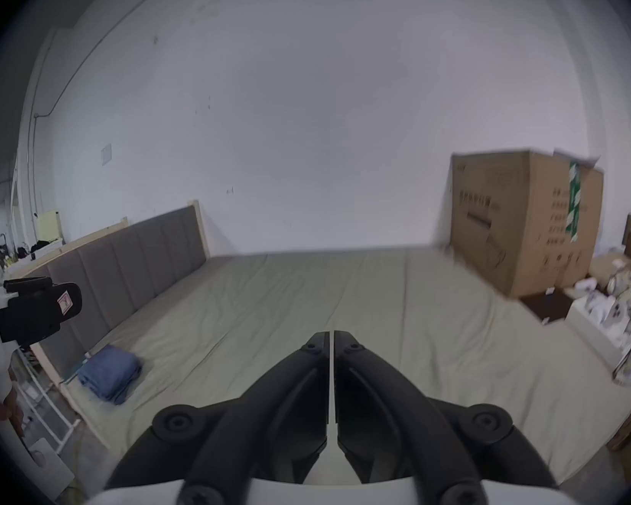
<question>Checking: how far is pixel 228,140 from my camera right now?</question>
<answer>108.0 cm</answer>
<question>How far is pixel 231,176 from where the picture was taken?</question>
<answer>115.7 cm</answer>
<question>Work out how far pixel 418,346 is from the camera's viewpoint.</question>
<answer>47.3 cm</answer>
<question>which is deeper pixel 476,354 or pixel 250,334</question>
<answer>Pixel 250,334</answer>
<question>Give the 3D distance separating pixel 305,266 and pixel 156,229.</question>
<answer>78.4 cm</answer>
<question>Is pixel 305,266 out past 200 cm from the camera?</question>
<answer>No</answer>
